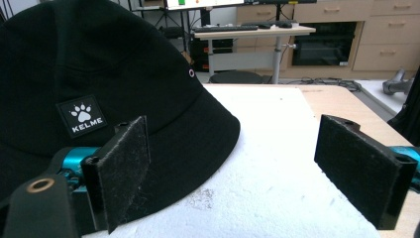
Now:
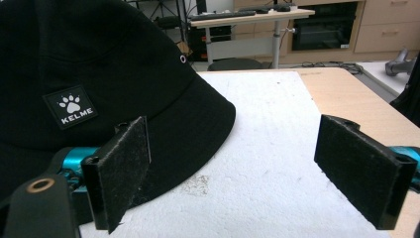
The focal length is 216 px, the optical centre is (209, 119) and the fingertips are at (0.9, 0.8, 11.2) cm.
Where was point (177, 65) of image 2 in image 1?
[186, 79]
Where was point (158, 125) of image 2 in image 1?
[165, 137]
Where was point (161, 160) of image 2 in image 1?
[167, 172]
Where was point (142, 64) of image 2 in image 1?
[151, 76]
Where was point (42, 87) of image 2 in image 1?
[55, 96]
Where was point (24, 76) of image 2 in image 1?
[36, 83]
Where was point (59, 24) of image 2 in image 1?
[76, 35]
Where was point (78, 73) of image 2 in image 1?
[90, 82]
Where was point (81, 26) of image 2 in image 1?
[96, 38]
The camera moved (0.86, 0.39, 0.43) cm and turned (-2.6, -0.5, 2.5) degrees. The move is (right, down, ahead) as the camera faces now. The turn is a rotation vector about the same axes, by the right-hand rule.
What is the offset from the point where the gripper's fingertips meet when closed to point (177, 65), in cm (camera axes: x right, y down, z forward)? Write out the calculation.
Same point in image 1: (186, 79)
Lens distortion: small
Without the rotation = (186, 79) rotated by (2.6, 0.5, -2.5) degrees = (186, 70)
Disparity in x = 186 − 177 = 9 px, too small to triangulate
Depth ≈ 23.0 cm
Right of the camera = (x − centre x) × depth / focal length = (177 − 209) × 23.0 / 216 = -3.4 cm
Down from the camera = (y − centre y) × depth / focal length = (65 − 119) × 23.0 / 216 = -5.8 cm
From the fingertips = (right, down, depth) − fingertips = (-3.4, -5.8, 23.0) − (0.9, 0.8, 11.2) = (-4.3, -6.6, 11.8) cm
Would closing now pinch that exact spot? no
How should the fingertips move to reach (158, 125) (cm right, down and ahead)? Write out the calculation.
Same point in image 1: (165, 137)
Lens distortion: small
Without the rotation = (165, 137) rotated by (2.6, 0.5, -2.5) degrees = (168, 129)
Disparity in x = 168 − 158 = 10 px
Pixels from centre = 168 − 209 = -41 px
Depth = (focal length × move right − pixels from centre × move ahead) / disparity = (216 × 0.86 − (-41) × 0.43) / 10 = (185.76 − (-17.63)) / 10 = 203.39 / 10 = 20.3 cm
Right of the camera = (x − centre x) × depth / focal length = (158 − 209) × 20.3 / 216 = -4.8 cm
Down from the camera = (y − centre y) × depth / focal length = (125 − 119) × 20.3 / 216 = 0.6 cm
From the fingertips = (right, down, depth) − fingertips = (-4.8, 0.6, 20.3) − (0.9, 0.8, 11.2) = (-5.7, -0.2, 9.1) cm
Would closing now pinch that exact spot? no
